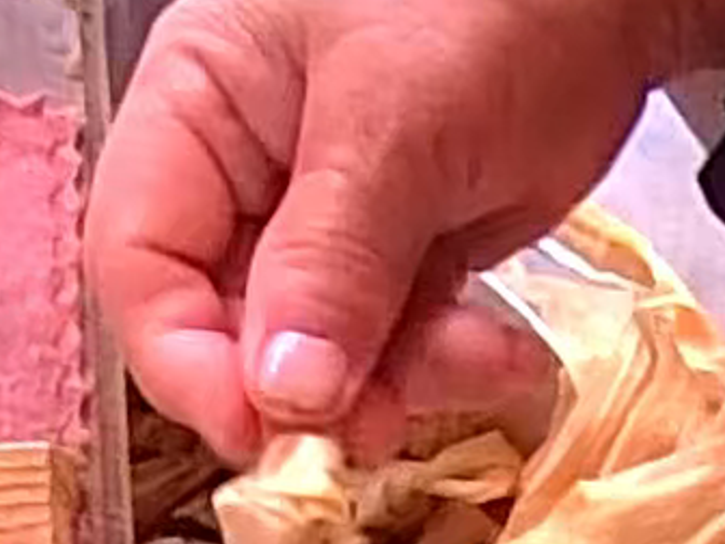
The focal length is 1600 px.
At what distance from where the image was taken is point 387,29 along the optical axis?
26.1 centimetres

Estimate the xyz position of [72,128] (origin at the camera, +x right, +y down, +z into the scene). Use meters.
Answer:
(-0.075, -0.037, 0.415)

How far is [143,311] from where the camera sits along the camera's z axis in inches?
10.34

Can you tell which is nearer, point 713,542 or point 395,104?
point 395,104

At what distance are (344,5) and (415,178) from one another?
0.032 m

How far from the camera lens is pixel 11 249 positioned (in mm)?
403

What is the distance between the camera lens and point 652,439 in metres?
0.395

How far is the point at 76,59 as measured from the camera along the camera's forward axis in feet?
1.401

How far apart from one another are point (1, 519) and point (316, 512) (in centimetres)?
14.6

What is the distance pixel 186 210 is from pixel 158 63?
0.027m

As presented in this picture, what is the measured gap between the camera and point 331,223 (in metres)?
0.257

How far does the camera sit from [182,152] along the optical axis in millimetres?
268

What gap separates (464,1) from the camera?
0.260 meters

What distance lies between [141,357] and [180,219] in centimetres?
2.4

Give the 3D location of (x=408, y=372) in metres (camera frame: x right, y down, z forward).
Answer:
(0.008, 0.017, 0.268)

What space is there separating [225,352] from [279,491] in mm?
31

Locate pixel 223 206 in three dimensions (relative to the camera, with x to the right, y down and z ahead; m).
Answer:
(-0.023, -0.011, 0.268)

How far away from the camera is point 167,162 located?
0.267 m

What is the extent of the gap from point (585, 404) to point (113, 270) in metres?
0.168

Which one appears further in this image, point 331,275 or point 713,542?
point 713,542
